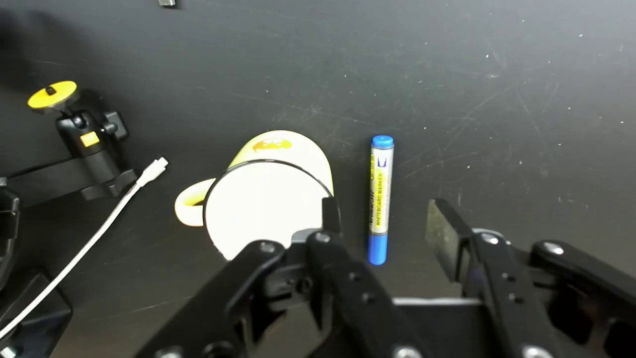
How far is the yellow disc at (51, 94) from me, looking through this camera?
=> Close to 267mm.
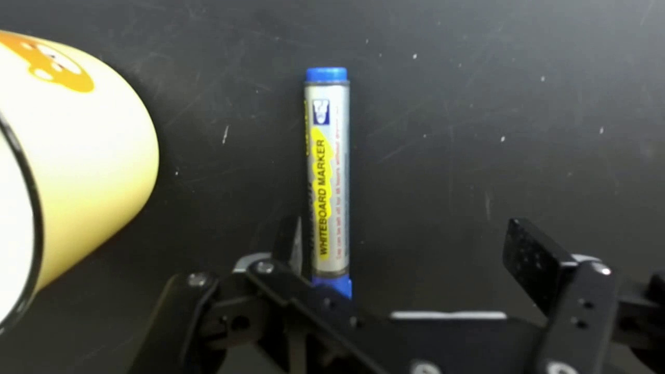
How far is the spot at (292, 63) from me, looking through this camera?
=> Close to 166mm.
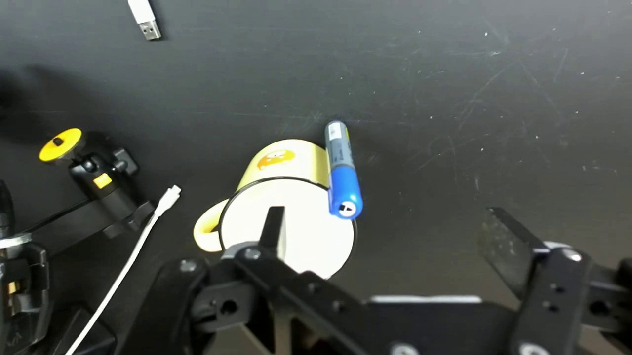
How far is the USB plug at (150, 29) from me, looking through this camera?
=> Close to 266mm.
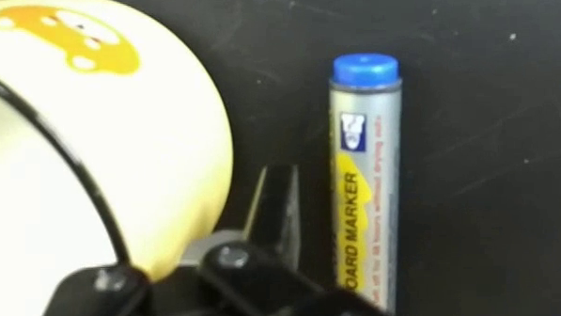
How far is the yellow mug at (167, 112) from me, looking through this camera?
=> Close to 168mm.
